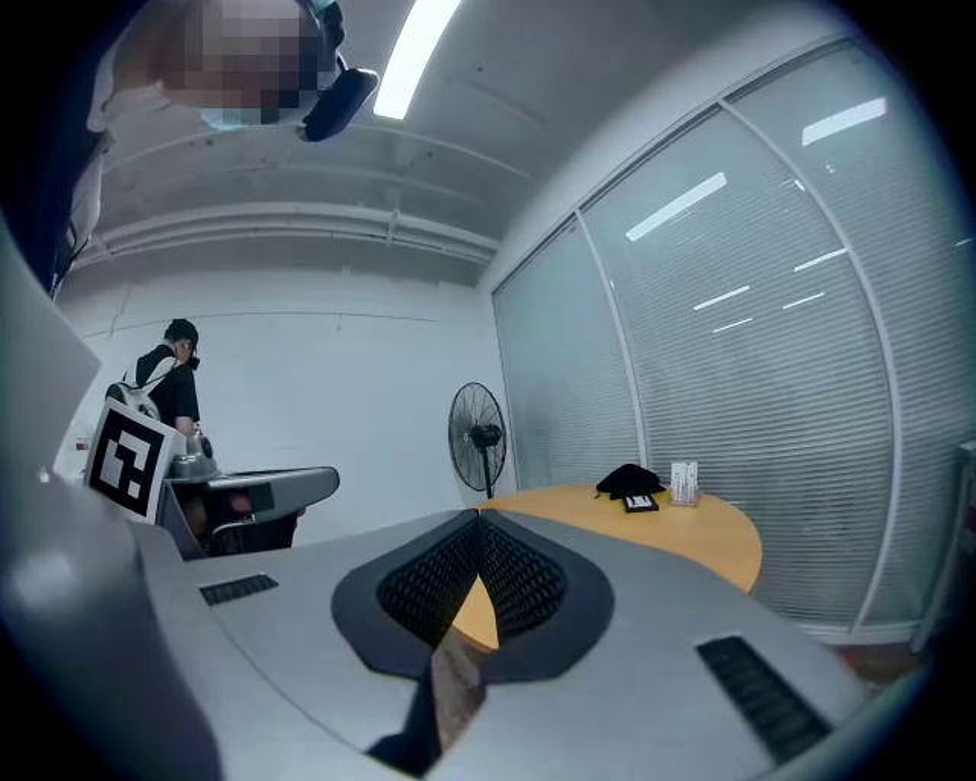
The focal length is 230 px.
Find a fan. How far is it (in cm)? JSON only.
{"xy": [476, 427], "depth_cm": 167.4}
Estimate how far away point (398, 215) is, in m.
1.528
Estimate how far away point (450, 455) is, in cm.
187.1
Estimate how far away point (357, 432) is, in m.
1.593
